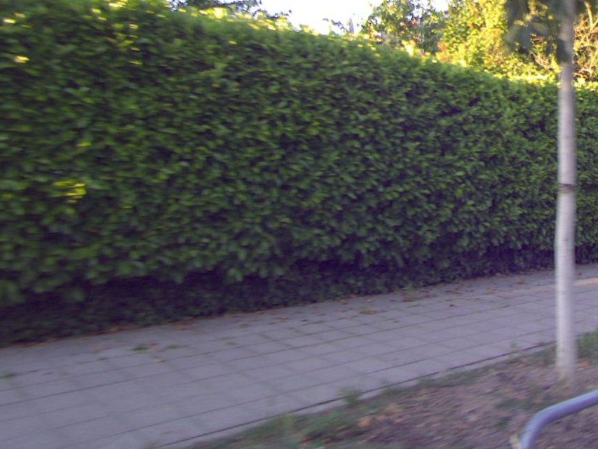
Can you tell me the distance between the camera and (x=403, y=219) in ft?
24.8

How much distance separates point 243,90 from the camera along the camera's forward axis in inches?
245

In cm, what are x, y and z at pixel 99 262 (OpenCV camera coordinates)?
(-152, 27, 592)

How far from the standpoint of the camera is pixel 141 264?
236 inches

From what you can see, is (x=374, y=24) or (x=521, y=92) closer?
(x=521, y=92)

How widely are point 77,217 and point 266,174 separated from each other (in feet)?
5.18

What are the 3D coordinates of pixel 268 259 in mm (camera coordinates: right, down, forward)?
(-266, 315, 6891)

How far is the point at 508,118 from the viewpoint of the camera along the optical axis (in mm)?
7914

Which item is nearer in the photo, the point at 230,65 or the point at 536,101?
the point at 230,65

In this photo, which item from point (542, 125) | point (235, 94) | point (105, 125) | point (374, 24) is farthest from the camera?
point (374, 24)

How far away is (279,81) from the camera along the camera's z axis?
6.43m

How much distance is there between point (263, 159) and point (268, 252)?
2.76ft

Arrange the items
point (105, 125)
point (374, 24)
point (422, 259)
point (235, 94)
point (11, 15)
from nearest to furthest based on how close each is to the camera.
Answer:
point (11, 15), point (105, 125), point (235, 94), point (422, 259), point (374, 24)

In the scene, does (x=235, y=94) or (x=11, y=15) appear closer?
(x=11, y=15)

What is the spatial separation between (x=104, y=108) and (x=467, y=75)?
401 cm

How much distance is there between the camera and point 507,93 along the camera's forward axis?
8.12 metres

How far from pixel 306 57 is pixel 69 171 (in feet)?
7.55

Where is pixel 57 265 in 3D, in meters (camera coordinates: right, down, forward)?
(-1.80, 0.28, 5.84)

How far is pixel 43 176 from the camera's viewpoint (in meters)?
5.49

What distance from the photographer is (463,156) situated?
25.3ft

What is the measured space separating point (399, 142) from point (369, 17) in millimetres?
8972

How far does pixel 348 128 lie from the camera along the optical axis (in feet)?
22.3

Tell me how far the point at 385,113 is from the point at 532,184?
2491 millimetres
